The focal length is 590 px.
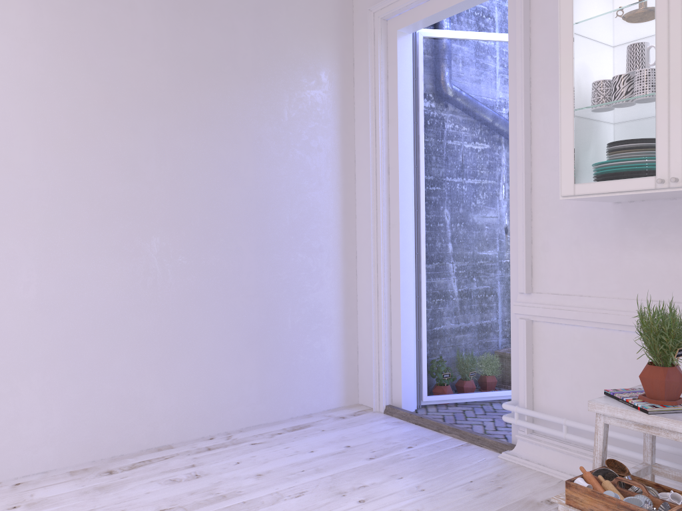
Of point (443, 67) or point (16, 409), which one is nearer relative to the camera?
point (16, 409)

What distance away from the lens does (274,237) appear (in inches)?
141

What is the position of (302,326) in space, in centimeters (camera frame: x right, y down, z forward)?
(-24, 44, 370)

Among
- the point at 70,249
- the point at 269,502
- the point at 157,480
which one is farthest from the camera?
the point at 70,249

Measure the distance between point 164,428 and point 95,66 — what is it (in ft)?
6.27

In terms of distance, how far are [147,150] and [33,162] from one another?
1.80ft

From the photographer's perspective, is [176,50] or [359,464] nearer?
[359,464]

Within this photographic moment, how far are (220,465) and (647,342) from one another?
2.01 metres

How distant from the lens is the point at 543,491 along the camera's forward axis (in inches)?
99.9

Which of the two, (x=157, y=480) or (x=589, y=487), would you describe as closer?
(x=589, y=487)

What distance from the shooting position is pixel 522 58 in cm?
283

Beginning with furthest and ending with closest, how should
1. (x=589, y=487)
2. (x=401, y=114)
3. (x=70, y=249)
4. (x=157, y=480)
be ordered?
(x=401, y=114) → (x=70, y=249) → (x=157, y=480) → (x=589, y=487)

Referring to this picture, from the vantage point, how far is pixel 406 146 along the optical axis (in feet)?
12.1

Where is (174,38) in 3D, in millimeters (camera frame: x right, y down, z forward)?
(-902, -1176, 3193)

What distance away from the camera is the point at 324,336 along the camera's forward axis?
12.5 ft

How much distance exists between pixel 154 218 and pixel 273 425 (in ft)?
4.58

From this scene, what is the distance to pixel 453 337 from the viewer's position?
12.6ft

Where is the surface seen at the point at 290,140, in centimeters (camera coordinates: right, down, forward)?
(-31, -71, 363)

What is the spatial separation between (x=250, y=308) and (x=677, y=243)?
2.22 metres

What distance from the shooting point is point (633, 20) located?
2.03 m

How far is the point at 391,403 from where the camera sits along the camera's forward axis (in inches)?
148

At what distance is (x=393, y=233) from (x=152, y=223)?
4.76 ft

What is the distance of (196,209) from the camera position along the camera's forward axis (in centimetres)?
328
